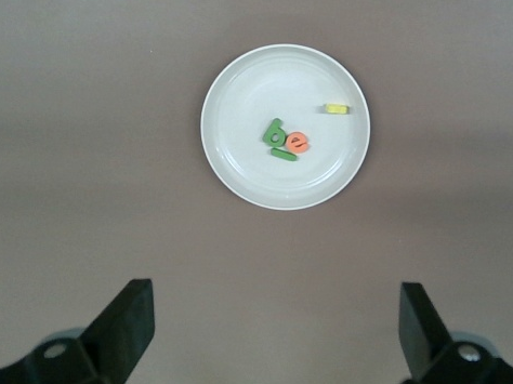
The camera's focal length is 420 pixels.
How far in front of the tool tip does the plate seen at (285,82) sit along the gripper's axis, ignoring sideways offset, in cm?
34.4 centimeters.
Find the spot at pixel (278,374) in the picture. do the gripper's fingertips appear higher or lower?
Higher.
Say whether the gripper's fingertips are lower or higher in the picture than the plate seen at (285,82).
Lower.
